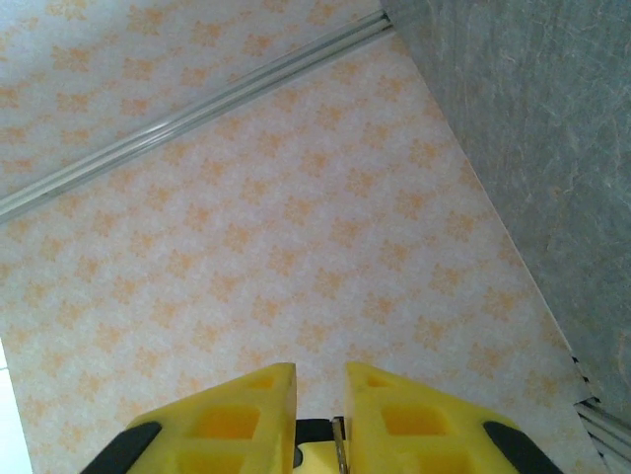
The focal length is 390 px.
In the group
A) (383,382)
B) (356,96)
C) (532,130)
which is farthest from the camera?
(356,96)

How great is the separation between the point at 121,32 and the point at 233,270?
0.41m

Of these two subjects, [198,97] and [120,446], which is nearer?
[120,446]

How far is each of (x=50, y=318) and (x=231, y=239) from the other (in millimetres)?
406

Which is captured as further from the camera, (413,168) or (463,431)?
(413,168)

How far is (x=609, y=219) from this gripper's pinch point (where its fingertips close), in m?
0.34

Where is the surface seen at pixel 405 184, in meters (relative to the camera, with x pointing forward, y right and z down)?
(0.685, 0.153, -0.088)

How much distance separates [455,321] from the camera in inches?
25.09

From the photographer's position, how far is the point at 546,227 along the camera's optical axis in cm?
43.4

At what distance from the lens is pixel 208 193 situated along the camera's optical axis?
0.74 meters

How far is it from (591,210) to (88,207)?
2.765 feet

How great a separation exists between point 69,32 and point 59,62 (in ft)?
0.19

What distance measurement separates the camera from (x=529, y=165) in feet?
1.34

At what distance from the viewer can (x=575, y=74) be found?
288mm

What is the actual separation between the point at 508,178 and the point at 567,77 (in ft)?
0.62

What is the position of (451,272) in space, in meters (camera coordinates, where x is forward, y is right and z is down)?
(0.650, 0.222, 0.065)

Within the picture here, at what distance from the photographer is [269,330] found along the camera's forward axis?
0.69 meters

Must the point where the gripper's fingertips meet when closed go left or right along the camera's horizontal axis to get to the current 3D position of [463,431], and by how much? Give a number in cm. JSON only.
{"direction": "right", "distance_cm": 2.3}

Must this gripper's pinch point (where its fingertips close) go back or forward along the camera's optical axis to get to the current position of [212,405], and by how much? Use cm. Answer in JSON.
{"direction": "back", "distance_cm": 2.3}

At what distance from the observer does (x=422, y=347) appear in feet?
2.10

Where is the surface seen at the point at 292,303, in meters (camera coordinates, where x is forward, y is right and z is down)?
(0.686, -0.048, 0.124)

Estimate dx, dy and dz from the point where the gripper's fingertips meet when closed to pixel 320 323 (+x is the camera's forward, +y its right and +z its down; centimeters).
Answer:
(57.9, 0.2, 12.1)

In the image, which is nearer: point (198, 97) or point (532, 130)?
point (532, 130)

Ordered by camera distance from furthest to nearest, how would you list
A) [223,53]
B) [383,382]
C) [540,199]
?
[223,53] > [540,199] > [383,382]

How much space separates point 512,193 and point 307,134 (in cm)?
38.7

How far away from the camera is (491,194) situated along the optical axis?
0.55 m

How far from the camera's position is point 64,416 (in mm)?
728
